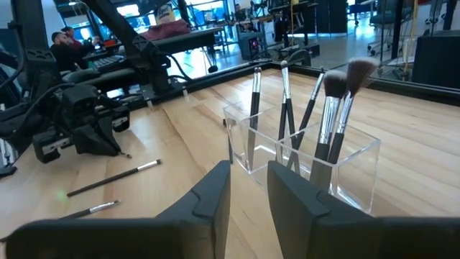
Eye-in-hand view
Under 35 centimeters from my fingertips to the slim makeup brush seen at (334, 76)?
yes
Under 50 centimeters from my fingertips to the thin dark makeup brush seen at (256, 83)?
yes
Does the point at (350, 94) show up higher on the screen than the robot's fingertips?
yes
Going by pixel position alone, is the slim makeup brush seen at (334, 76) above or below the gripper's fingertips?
above
